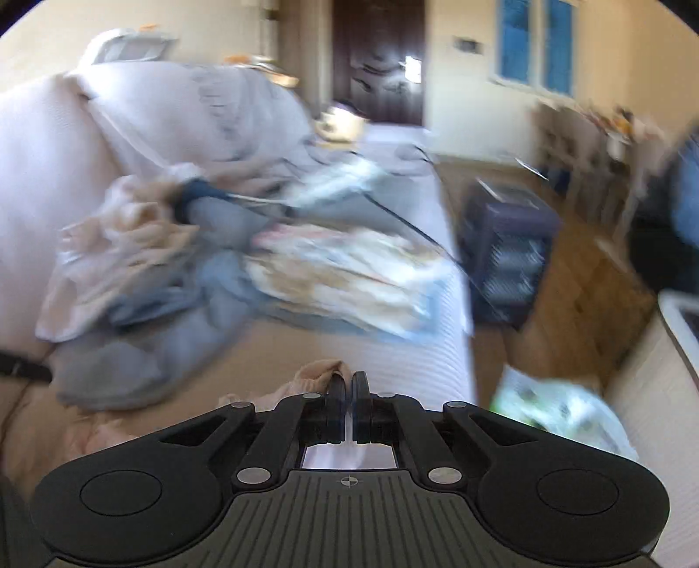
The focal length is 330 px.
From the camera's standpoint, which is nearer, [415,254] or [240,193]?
[415,254]

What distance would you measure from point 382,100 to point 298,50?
3.814 ft

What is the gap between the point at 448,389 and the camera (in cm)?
35.5

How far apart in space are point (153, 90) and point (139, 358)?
739mm

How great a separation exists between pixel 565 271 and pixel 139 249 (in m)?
1.610

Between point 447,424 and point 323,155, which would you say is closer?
point 447,424

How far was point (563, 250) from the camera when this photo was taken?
147.1cm

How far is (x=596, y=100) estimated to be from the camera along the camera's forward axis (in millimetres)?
2205

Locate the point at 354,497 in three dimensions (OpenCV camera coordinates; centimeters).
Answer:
(0.1, 3.5, 5.2)

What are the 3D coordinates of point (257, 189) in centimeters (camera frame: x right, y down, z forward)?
(-20.3, -24.6, 66.0)

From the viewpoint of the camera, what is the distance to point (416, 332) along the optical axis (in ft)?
1.252

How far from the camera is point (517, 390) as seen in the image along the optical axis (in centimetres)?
44.4

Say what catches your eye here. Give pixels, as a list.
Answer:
- sofa (66, 144)

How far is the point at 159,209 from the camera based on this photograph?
1.577ft

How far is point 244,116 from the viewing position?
98.9cm

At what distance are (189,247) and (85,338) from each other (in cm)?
23.4

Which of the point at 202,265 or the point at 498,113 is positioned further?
the point at 498,113

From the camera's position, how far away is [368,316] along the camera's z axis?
386 mm
